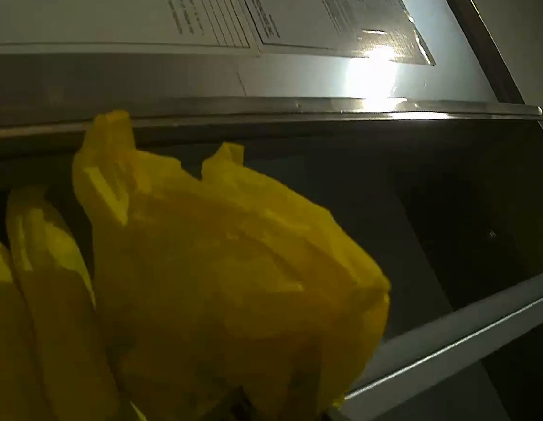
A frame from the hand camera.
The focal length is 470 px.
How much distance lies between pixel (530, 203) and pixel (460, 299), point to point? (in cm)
8.6
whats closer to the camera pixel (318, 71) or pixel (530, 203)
pixel (318, 71)
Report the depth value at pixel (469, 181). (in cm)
35.9
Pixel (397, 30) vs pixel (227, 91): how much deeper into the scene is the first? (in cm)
9.3
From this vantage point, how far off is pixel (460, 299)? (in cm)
34.1
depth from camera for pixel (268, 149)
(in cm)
20.3
